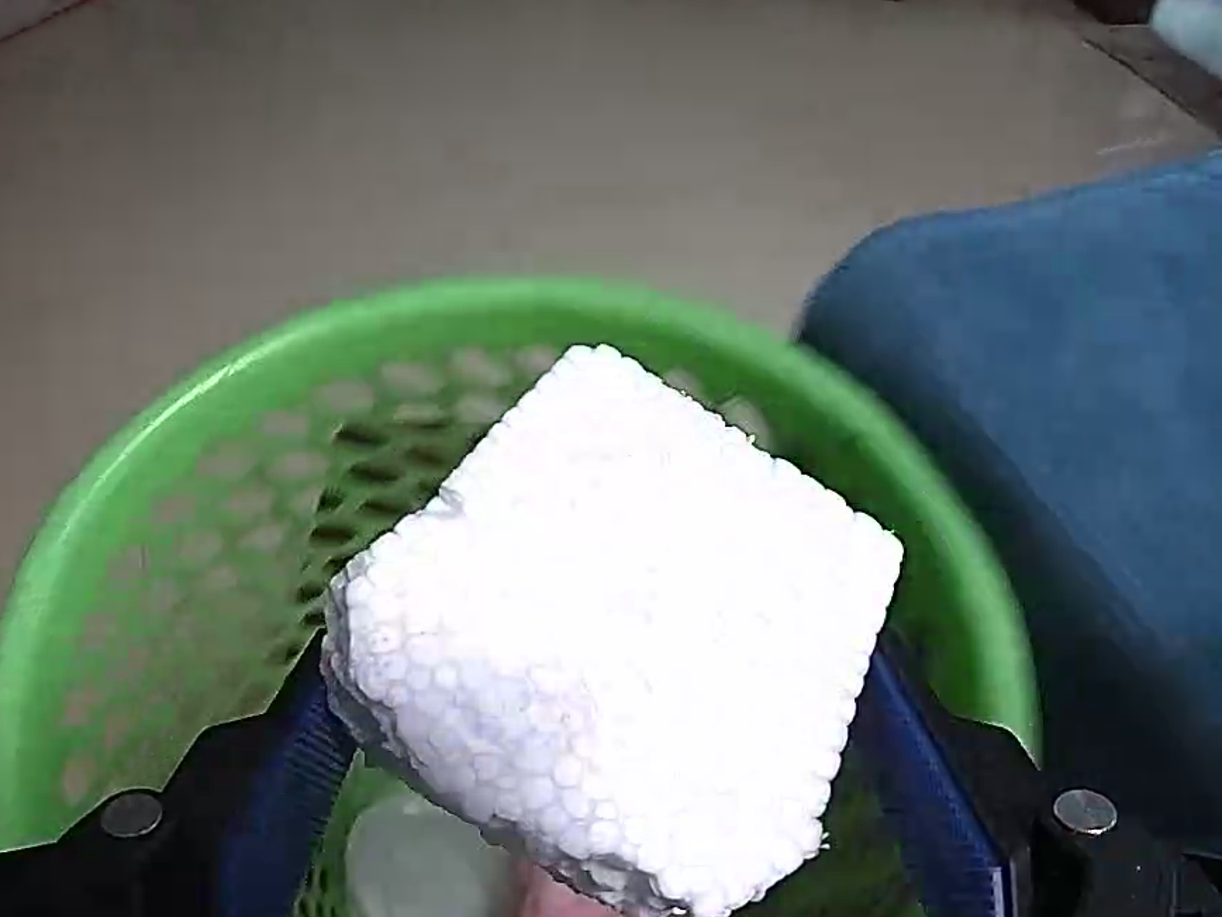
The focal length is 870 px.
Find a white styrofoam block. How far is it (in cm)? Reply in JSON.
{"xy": [613, 648], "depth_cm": 8.7}
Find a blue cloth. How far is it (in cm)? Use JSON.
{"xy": [1200, 400], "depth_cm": 22.0}
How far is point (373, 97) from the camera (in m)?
1.61
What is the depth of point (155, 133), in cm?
153.9
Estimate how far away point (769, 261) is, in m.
1.31
